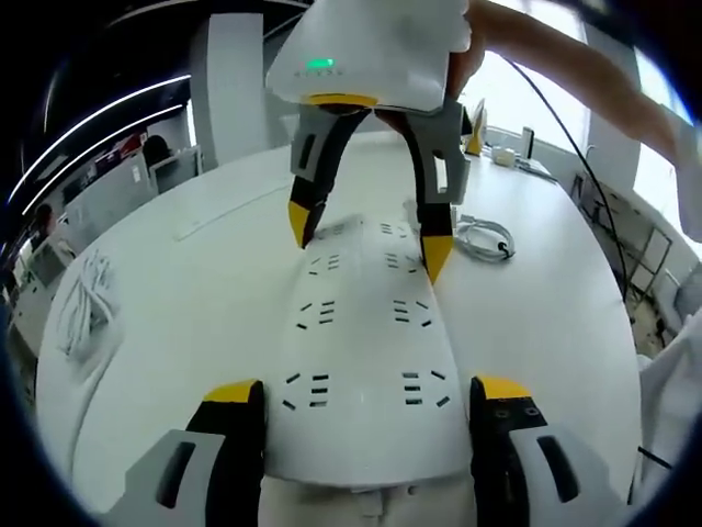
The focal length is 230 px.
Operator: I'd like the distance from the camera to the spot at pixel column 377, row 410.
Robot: 8.1 centimetres
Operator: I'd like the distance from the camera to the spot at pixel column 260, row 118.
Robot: 205.8 centimetres
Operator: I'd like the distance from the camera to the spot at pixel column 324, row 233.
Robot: 20.1 centimetres
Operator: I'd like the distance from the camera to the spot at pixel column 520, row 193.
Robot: 41.0 centimetres
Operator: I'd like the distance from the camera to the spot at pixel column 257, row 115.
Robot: 201.3 centimetres
